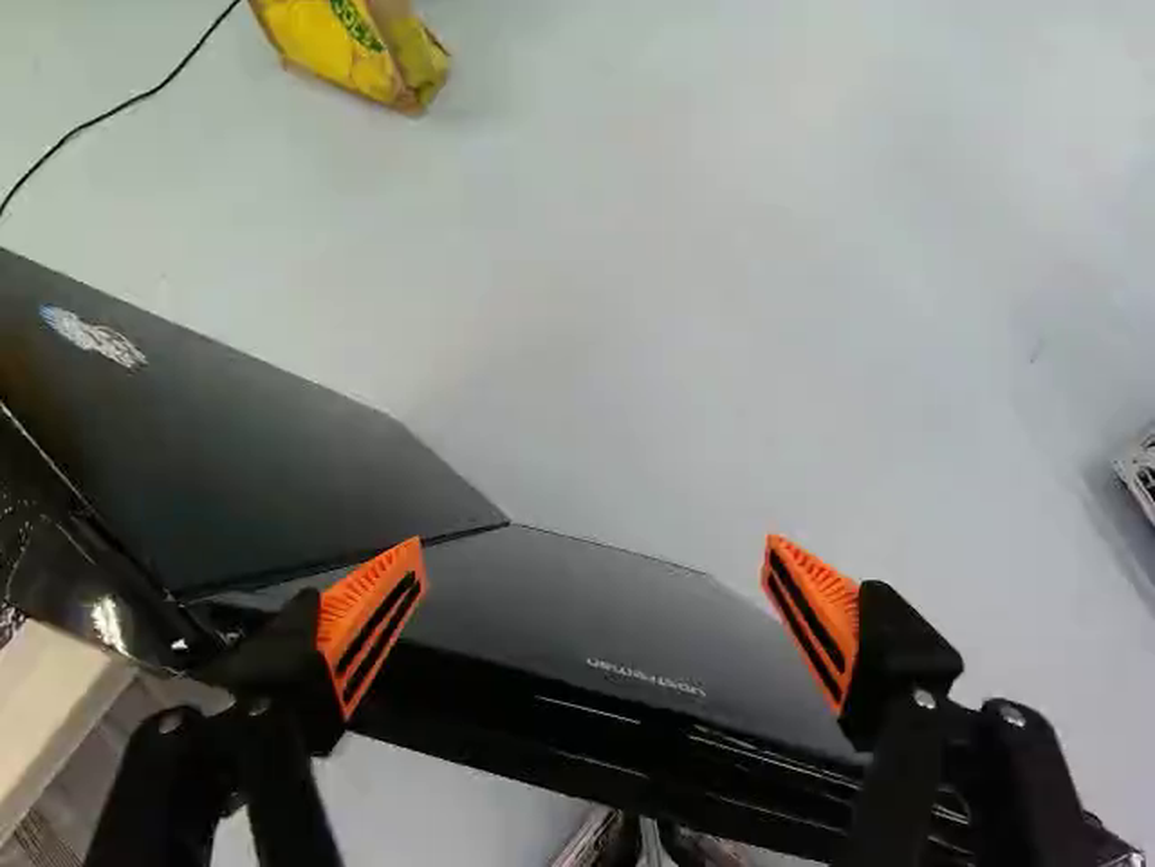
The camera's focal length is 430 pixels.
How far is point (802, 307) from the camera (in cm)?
105.4
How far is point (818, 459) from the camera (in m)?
1.007
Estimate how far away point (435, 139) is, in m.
1.121
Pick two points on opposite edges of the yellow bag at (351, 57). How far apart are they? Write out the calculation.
Physical span ≈ 43.7 cm
Edges: (282, 57), (448, 57)
Span in the image = 448 − 282 = 166 px
